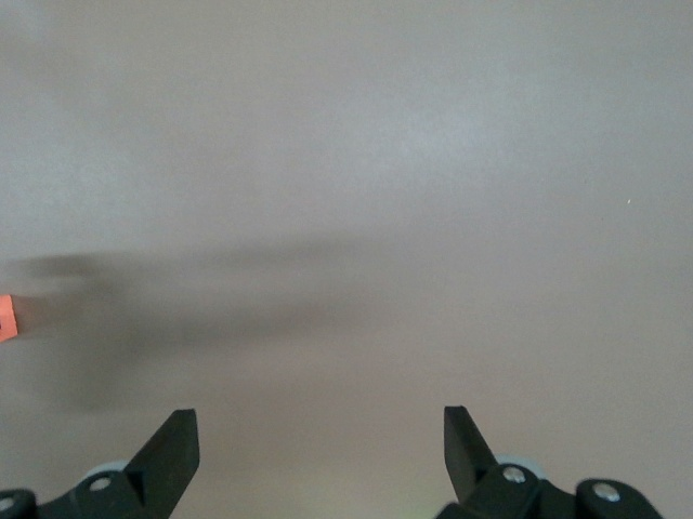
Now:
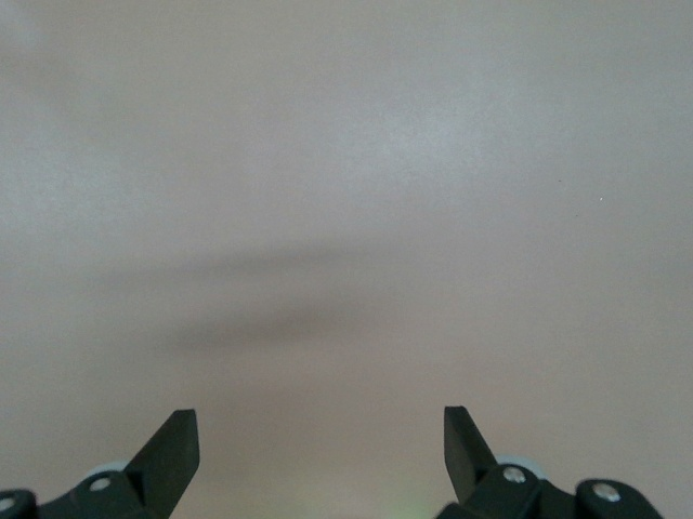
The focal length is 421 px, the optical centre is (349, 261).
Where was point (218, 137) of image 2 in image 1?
[230, 132]
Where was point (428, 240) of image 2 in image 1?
[446, 242]
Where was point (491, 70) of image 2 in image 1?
[515, 65]
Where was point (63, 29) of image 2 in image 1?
[72, 18]
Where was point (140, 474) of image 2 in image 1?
on the gripper
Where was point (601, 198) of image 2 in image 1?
[628, 201]
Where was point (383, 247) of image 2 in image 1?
[399, 248]
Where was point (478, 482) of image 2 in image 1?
on the gripper
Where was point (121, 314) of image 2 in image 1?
[128, 312]
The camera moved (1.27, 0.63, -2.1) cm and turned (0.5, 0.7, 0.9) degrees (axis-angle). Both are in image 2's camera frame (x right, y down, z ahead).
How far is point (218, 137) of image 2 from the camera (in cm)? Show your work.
Same point in image 1: (230, 132)
Lens distortion: small
Corrected for the turn = (230, 132) rotated by (-0.5, -0.7, -0.9) degrees = (223, 137)
Shift in x = 223 - 218 = 5 px, too small to triangulate
Depth by eye ≈ 59.2 cm
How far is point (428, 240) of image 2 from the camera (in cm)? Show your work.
Same point in image 1: (446, 242)
Lens distortion: small
Corrected for the turn = (446, 242) rotated by (-0.5, -0.7, -0.9) degrees = (440, 244)
Shift in x = 440 - 428 = 12 px
Pixels from centre = 440 - 349 = 91 px
Depth = (focal length · move right - pixels from centre · move ahead) / shift = (421 · 1.27 - 91 · (-2.1)) / 12 = (534.67 - (-191.1)) / 12 = 725.77 / 12 = 60.5 cm
